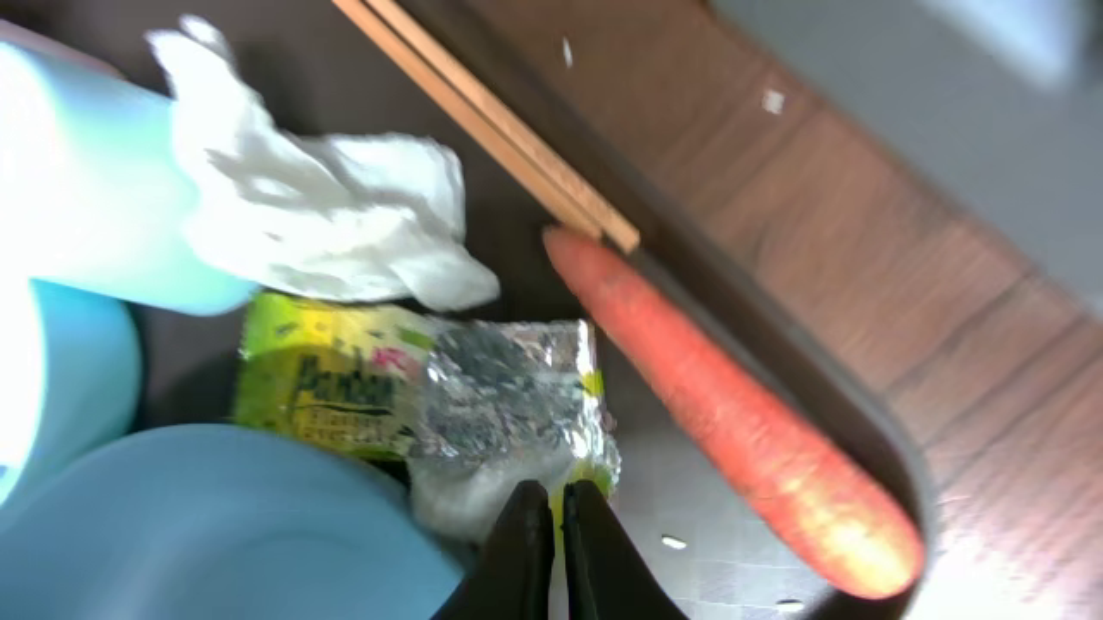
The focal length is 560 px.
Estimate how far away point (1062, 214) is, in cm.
15.9
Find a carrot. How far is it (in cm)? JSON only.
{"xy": [829, 510], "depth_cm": 14.0}
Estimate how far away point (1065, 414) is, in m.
0.158
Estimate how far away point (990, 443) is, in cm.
16.2
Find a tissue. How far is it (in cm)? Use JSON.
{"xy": [328, 217], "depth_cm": 17.0}
